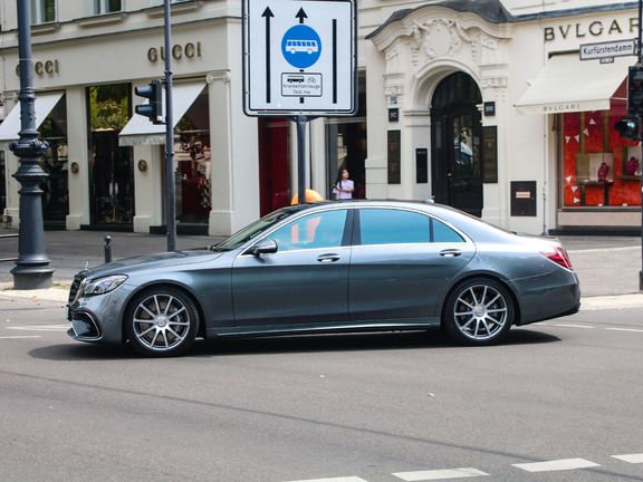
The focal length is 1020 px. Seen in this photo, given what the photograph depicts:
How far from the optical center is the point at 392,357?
9.63 m

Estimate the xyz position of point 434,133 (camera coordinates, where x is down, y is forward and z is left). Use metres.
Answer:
(-2.66, 25.18, -2.79)

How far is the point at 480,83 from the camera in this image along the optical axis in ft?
77.3

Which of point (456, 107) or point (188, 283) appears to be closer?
point (188, 283)

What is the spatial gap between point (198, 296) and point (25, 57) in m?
8.25

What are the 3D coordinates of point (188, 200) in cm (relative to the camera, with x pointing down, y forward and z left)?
(-110, 2754, 361)

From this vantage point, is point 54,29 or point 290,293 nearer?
point 290,293

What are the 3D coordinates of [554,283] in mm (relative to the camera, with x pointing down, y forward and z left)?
(430, 10224, -2328)

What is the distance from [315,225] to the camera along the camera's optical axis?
9961 millimetres

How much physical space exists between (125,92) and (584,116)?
13038 millimetres

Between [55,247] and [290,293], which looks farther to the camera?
[55,247]

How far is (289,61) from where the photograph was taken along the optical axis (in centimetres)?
1347

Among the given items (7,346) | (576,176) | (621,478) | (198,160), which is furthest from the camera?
(198,160)

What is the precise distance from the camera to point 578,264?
1766 centimetres

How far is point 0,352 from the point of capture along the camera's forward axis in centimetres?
1007

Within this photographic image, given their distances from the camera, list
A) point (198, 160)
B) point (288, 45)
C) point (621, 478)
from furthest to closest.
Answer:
1. point (198, 160)
2. point (288, 45)
3. point (621, 478)

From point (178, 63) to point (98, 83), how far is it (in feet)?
10.8

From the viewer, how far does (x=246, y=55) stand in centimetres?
1331

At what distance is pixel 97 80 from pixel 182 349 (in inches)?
826

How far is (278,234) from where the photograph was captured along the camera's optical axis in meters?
9.90

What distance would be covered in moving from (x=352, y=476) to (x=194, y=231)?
22.0 meters

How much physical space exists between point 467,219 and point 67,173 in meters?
22.3

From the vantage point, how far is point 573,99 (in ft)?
70.0
